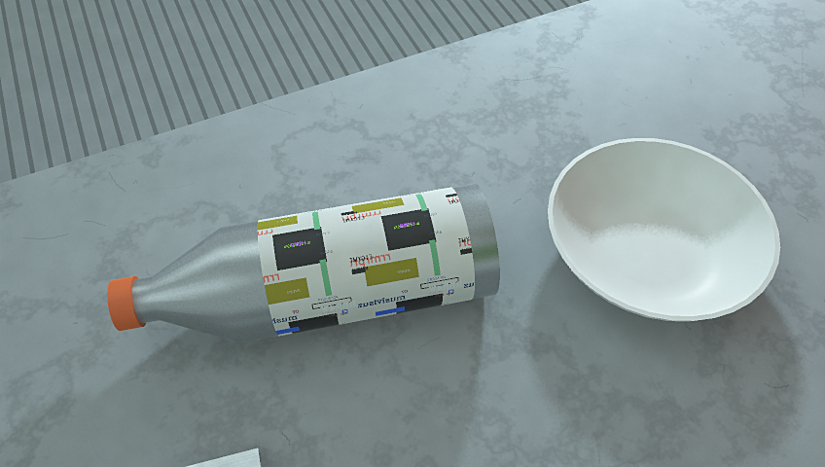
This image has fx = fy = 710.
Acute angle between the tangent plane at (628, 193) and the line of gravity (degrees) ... 62
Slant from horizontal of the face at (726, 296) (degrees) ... 46
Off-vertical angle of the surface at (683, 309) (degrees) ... 48
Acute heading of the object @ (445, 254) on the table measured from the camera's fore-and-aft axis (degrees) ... 79
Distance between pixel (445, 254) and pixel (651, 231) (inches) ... 6.4
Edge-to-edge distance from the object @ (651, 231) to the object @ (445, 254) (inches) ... 1.7
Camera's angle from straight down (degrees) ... 36
